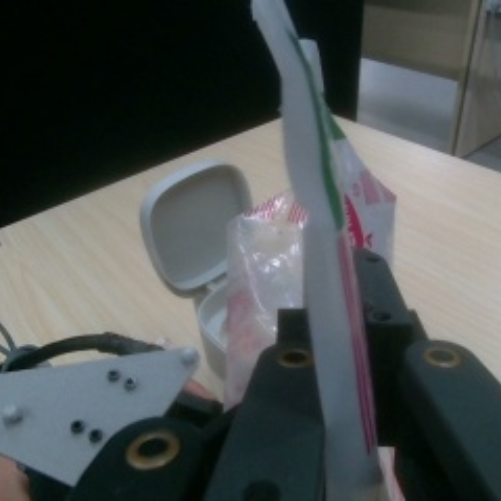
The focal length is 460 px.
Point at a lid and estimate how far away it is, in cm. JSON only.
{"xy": [195, 201], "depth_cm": 26.9}
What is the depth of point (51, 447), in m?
0.151
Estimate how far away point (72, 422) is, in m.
0.156
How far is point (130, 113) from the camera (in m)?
1.020
